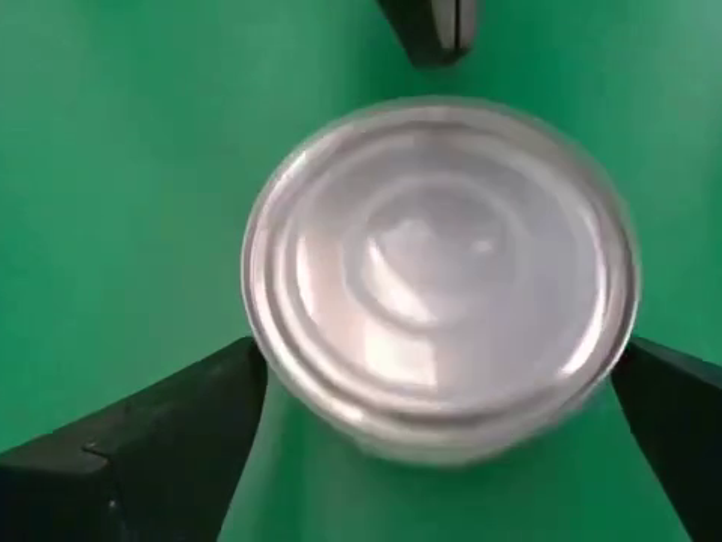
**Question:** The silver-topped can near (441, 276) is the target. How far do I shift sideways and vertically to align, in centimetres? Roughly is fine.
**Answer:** 0 centimeters left and 2 centimeters up

